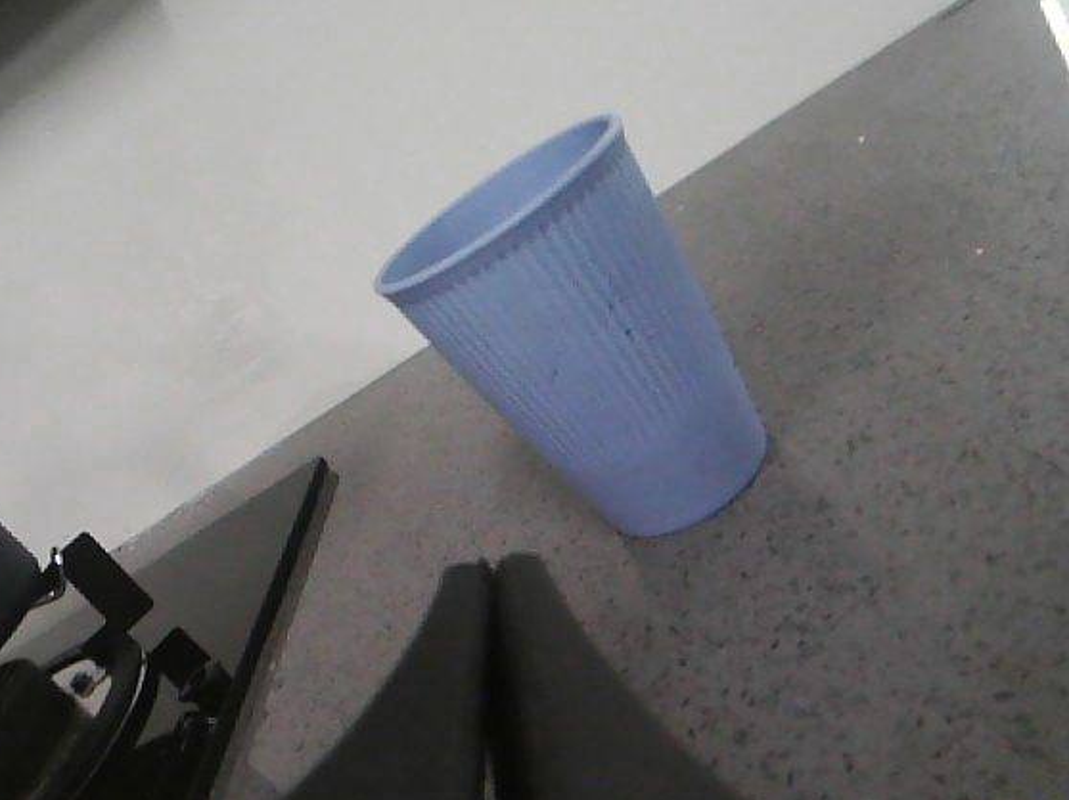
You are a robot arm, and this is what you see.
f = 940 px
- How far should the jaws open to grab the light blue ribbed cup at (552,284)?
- 6.4 centimetres
